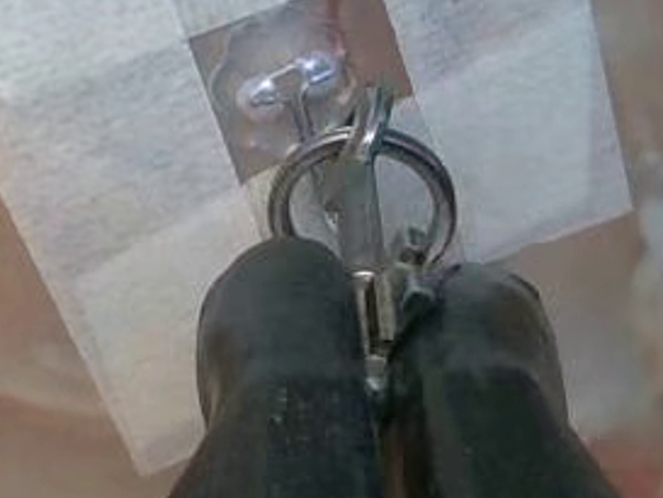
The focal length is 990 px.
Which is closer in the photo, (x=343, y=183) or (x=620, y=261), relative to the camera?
(x=343, y=183)

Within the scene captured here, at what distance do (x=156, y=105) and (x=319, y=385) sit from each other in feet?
0.241

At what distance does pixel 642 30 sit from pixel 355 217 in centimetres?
6.0

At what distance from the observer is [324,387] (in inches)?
2.85

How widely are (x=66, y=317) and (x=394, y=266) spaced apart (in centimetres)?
5.8

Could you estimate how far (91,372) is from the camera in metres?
0.148

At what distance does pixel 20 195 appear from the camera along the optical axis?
5.29 inches

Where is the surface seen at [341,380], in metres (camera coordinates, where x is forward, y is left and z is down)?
(0.074, -0.001, 0.010)

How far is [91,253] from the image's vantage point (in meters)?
0.141

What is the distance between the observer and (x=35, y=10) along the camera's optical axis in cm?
12.6

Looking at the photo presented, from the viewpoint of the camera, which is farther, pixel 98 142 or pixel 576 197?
pixel 576 197

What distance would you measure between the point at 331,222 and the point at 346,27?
0.090ft

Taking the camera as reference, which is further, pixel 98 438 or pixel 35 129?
pixel 98 438

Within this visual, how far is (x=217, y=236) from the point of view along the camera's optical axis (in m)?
0.145

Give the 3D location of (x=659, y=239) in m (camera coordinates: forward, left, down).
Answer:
(0.174, -0.058, -0.001)

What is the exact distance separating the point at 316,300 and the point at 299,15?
0.200 feet

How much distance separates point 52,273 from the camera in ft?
0.460

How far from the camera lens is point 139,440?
156 millimetres

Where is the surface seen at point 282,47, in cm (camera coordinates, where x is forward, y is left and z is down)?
(13.8, 0.7, -2.8)

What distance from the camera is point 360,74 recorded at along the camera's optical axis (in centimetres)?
14.2
